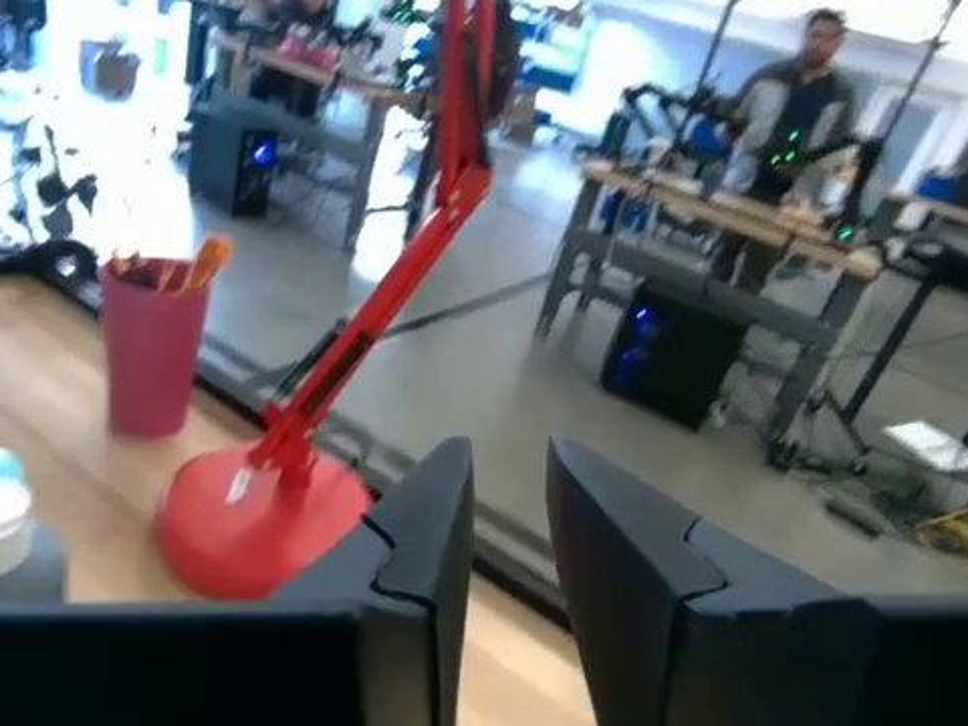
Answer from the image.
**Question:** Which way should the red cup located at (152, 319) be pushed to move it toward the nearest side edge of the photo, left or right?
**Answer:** left

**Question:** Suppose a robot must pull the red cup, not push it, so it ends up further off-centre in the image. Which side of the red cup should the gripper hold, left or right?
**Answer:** left

